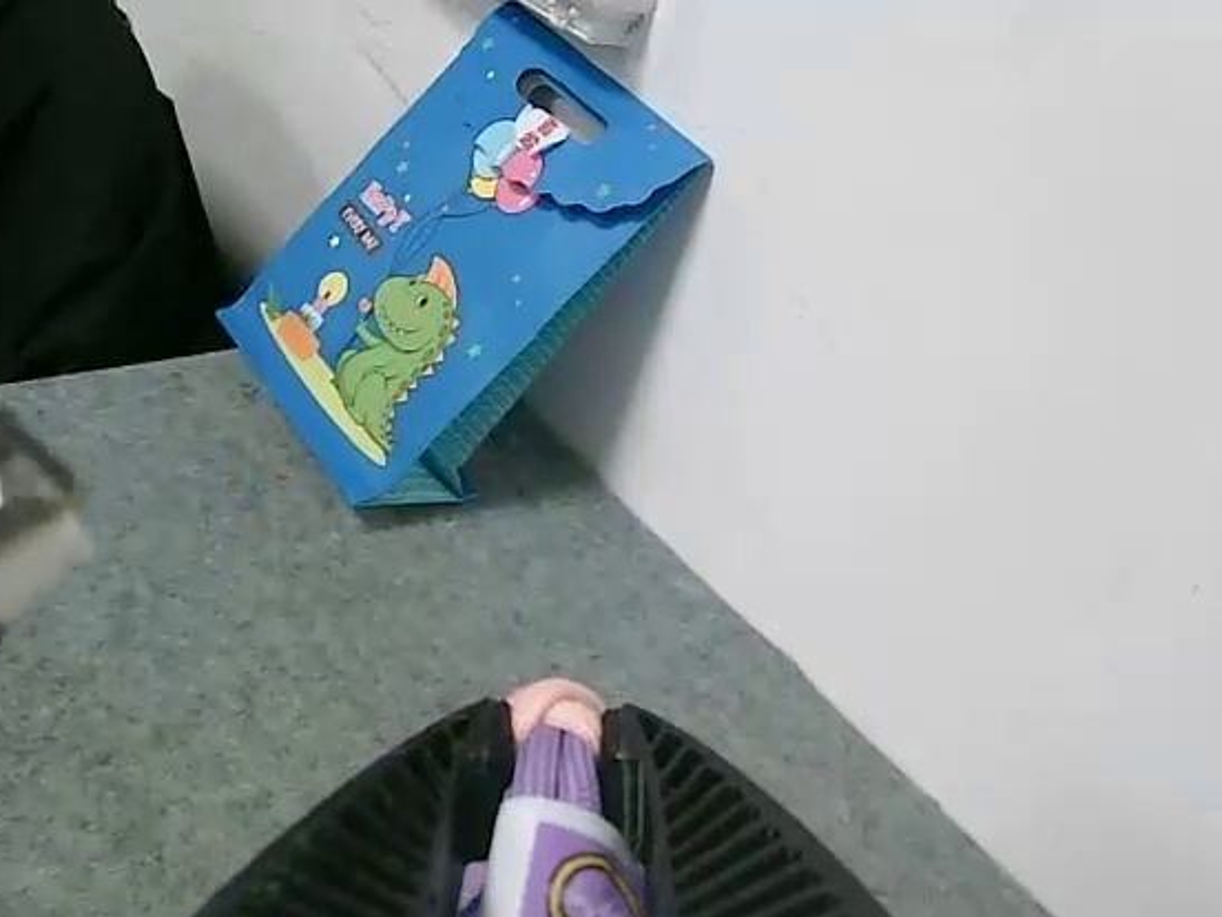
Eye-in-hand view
the blue gift bag - width:
0.268 meters
the blue gift bag distance from viewpoint:
0.571 meters
